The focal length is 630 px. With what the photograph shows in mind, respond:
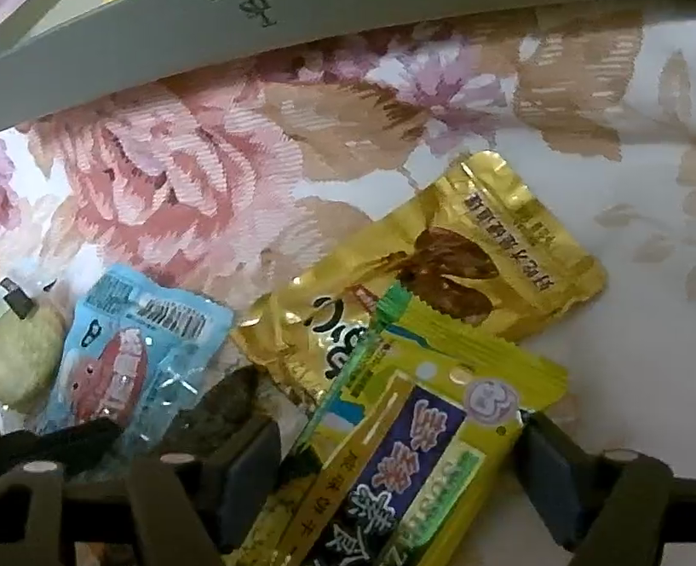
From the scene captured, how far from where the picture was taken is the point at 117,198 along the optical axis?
11.26 inches

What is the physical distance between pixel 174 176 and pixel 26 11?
14.2 cm

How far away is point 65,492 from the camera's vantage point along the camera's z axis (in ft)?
0.26

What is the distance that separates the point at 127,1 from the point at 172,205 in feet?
0.34

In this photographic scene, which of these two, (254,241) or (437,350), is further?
(254,241)

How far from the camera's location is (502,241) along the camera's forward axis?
18.5 centimetres

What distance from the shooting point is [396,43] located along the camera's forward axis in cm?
19.0

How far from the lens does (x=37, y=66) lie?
21.7cm

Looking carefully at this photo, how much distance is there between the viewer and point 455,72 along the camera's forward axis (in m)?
0.18

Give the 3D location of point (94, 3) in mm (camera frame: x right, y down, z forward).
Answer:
(-150, -161, 322)

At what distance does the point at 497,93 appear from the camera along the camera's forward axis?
182 mm

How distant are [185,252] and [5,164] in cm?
16.8

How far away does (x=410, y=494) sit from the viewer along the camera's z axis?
0.12 meters

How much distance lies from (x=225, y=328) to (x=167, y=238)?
0.211 feet

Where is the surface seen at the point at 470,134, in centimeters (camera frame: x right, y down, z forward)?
(4.0, -4.9, 20.1)

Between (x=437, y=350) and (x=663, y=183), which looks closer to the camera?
(x=437, y=350)

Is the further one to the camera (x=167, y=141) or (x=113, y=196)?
(x=113, y=196)

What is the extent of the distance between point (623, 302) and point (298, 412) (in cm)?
9.9

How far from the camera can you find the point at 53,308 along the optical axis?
0.807ft

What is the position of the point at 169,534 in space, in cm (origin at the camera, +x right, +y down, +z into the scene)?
(-2.2, 3.0, 7.0)

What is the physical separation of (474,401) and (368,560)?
0.04 metres

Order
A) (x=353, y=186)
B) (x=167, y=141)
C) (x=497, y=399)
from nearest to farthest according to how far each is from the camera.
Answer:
(x=497, y=399), (x=353, y=186), (x=167, y=141)

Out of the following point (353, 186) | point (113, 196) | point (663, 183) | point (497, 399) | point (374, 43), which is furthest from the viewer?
point (113, 196)
